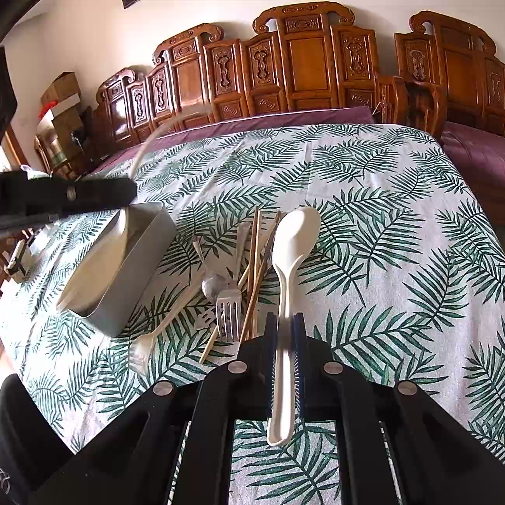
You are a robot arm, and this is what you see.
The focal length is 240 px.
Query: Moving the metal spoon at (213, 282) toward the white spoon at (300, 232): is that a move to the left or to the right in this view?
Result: right
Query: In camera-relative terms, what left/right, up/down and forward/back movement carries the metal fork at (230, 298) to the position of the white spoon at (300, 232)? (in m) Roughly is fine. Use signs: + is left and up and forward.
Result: -0.06, +0.05, -0.09
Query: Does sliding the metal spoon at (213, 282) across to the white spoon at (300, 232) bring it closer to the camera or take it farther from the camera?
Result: closer
